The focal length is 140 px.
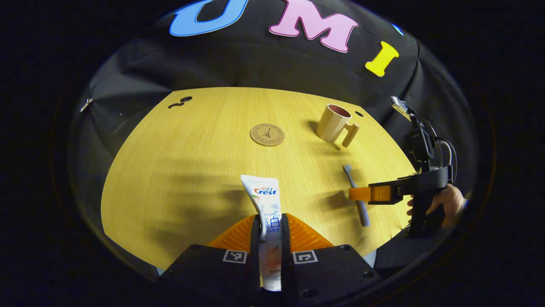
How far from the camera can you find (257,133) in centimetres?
33.4

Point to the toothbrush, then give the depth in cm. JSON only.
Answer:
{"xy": [364, 215], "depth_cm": 21.7}

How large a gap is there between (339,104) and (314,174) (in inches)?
21.70

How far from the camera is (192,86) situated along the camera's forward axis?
1.487 feet

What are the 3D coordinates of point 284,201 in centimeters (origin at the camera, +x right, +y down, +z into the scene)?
(2.1, 8.8, 22.7)

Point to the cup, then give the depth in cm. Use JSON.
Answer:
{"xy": [336, 123], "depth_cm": 32.2}

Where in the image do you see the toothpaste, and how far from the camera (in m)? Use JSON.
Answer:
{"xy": [267, 221], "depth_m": 0.118}

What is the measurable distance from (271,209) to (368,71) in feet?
2.604

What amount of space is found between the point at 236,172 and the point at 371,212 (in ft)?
1.041

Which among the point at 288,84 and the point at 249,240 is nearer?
the point at 249,240

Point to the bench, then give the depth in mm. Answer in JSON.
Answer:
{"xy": [178, 171], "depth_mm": 221}

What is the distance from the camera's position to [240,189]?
0.744ft

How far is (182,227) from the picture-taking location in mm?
154

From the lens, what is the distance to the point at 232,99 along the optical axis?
43.9cm

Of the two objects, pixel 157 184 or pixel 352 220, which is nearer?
pixel 157 184

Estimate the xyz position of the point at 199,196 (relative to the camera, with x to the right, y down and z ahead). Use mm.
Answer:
(-125, 77, 199)

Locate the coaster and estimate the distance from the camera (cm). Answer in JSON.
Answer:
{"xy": [267, 135], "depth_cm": 33.6}

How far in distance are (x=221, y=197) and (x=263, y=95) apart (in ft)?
1.533

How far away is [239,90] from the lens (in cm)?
50.6

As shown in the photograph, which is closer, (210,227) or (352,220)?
(210,227)

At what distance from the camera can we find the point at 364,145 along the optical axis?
39.8cm

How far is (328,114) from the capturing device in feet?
1.084
